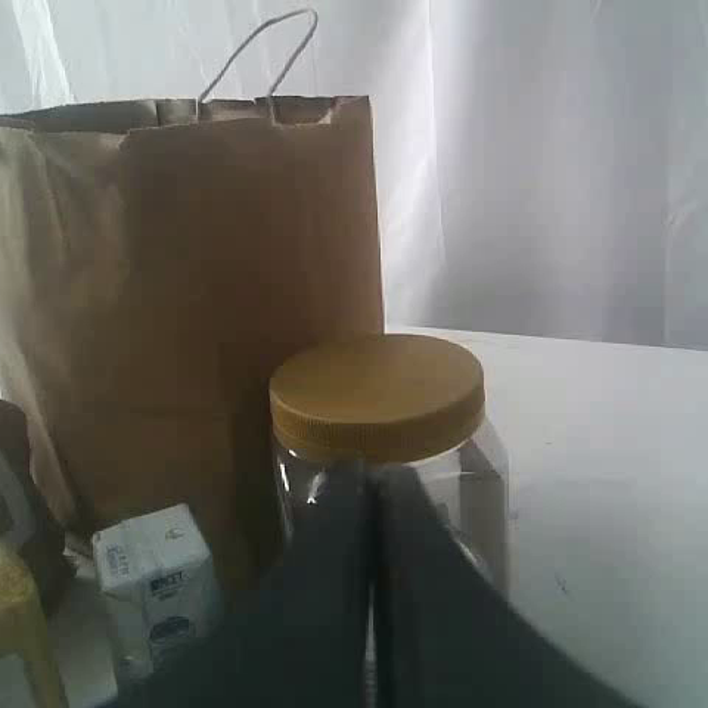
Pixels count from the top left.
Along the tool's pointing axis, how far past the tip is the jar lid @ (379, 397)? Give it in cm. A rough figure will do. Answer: 17 cm.
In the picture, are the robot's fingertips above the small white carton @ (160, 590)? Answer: Yes.
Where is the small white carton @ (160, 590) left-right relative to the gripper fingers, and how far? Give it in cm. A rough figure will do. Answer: Left by 8 cm.
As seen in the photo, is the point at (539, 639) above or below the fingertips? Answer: Below.
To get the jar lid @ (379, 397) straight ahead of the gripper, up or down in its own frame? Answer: Down.
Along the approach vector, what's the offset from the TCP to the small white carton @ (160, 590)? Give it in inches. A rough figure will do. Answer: 5 in.
